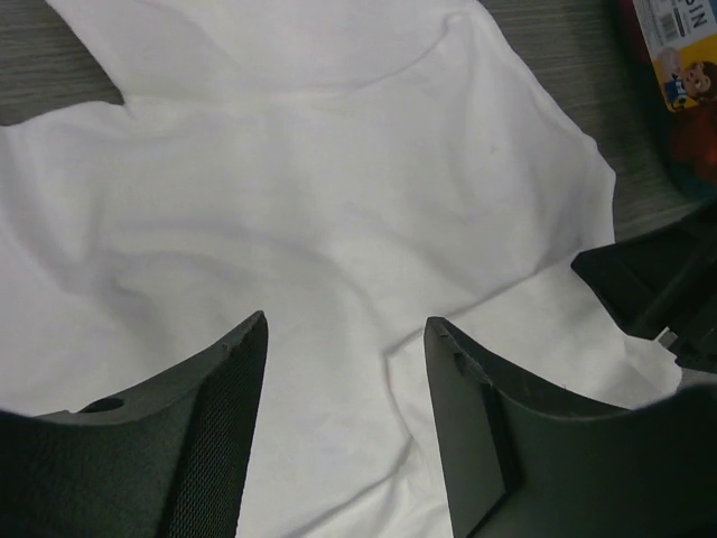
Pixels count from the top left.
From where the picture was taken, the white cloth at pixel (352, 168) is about 266 mm away.
